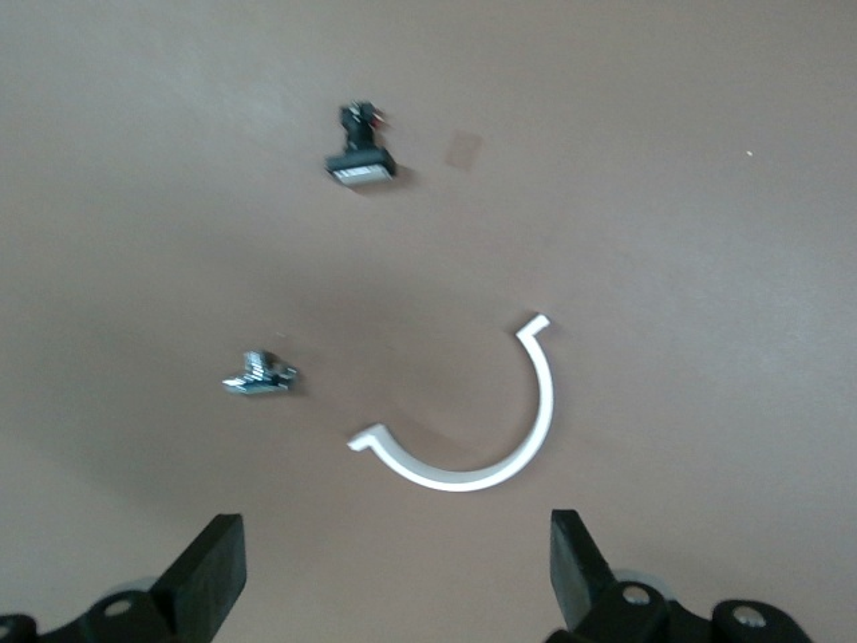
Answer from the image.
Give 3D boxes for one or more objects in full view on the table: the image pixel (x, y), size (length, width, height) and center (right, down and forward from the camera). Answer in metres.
- white curved plastic part: [378, 438], [0.191, 0.096, 0.018], [0.039, 0.086, 0.426] m
- shiny metal part: [264, 373], [0.062, 0.035, 0.017], [-0.148, 0.045, 0.458] m

